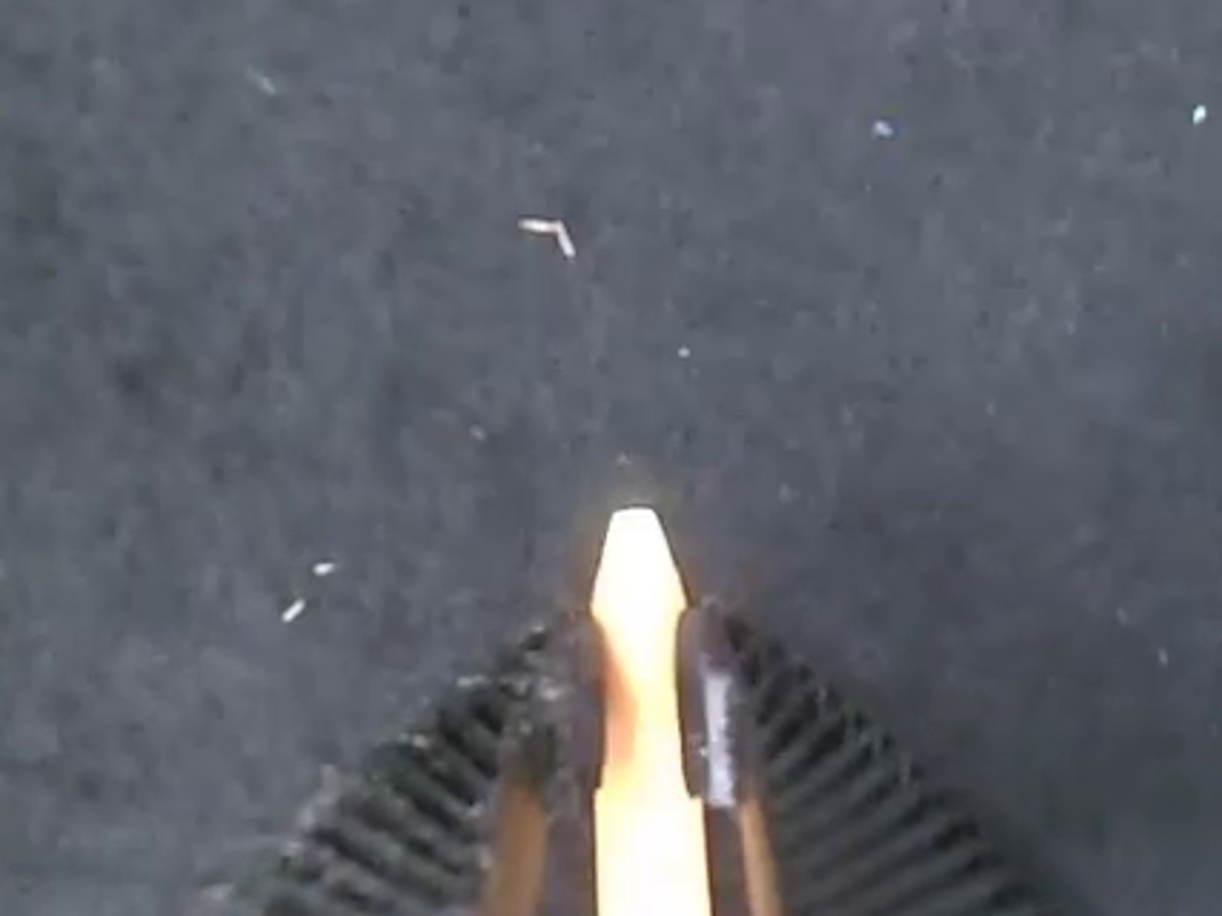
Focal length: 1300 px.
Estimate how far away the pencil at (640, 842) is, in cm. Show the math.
Physical size ~ 1.1 cm
Edges: (594, 845), (705, 840)
Size in the image = sqrt((705 - 594)**2 + (845 - 840)**2) = 111 px
Depth = focal length * physical size / size in the image = 1300 * 1.1 / 111 = 12.9 cm
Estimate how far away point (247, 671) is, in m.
0.121
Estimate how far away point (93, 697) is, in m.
0.121
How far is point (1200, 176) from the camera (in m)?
0.115
